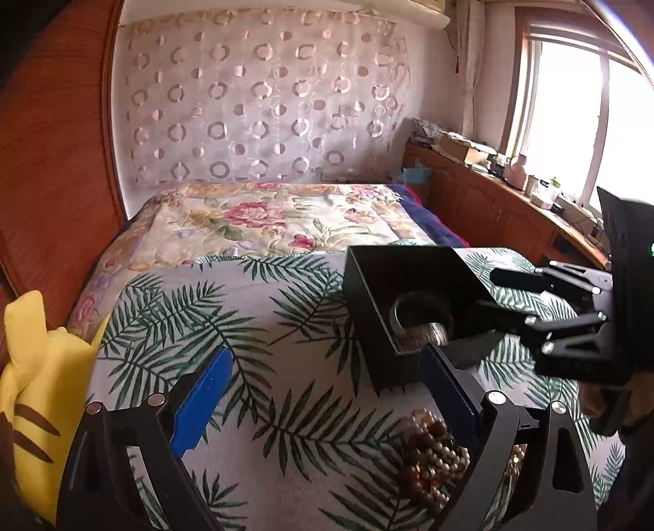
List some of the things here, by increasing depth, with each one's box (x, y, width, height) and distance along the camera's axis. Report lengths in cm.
floral bedspread: [89, 248, 534, 283]; 15.4 cm
silver bangle: [389, 291, 65, 63]; 16.7 cm
black box: [343, 245, 150, 149]; 26.2 cm
floral bedspread: [67, 183, 363, 157]; 84.9 cm
pink bottle: [504, 154, 23, 37]; 120.2 cm
wooden cabinet: [403, 143, 203, 125]; 132.7 cm
cardboard box: [432, 135, 61, 31]; 143.5 cm

